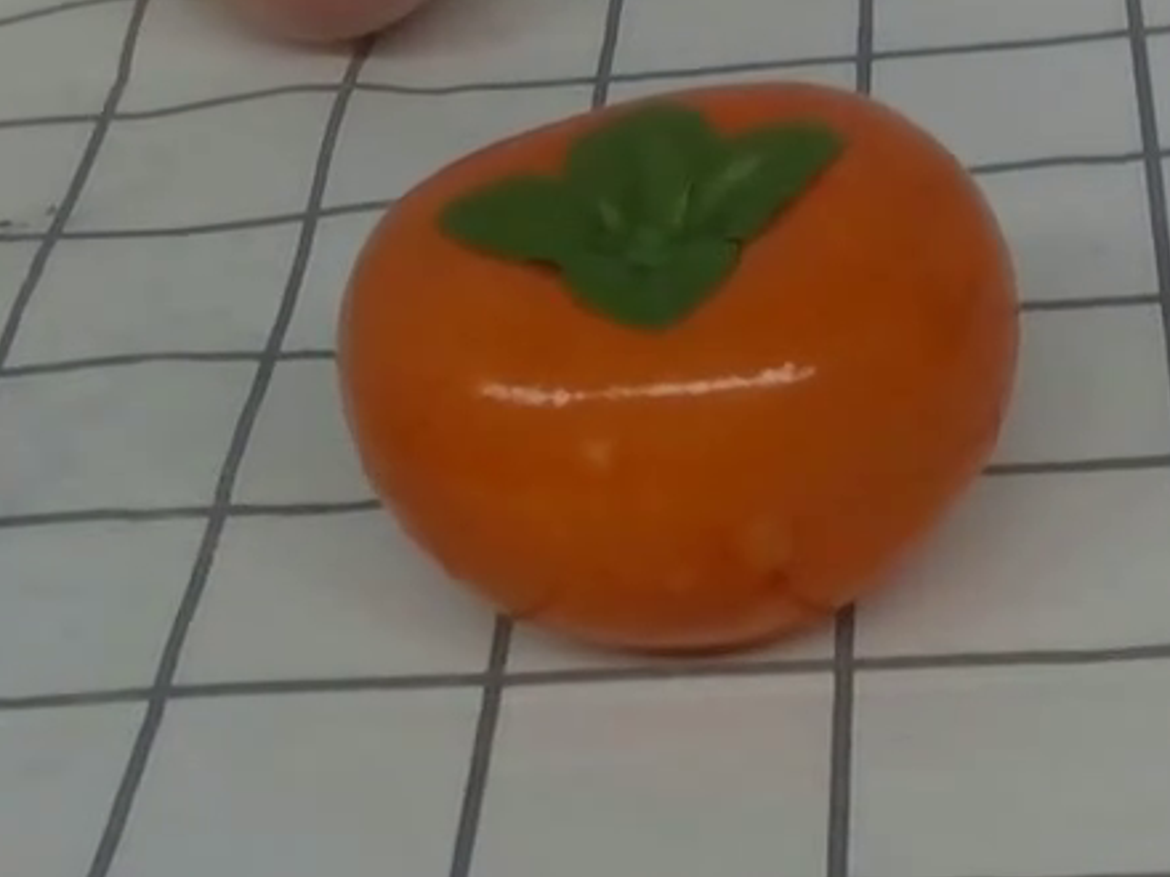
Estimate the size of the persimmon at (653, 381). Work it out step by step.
Real size ≈ 8.4 cm
Endpoints: (353, 442), (1016, 309)
Apparent size = sqrt((1016 - 353)^2 + (442 - 309)^2) = 676 px
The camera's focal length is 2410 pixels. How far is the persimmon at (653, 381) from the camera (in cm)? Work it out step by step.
Distance from the camera = focal length * real size / apparent size = 2410 * 8.4 / 676 = 29.9 cm
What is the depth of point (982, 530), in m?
0.33
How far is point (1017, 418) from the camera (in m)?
0.35
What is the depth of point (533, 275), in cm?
29.4
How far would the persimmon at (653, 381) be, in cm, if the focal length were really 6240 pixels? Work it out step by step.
Distance from the camera = focal length * real size / apparent size = 6240 * 8.4 / 676 = 77.5 cm
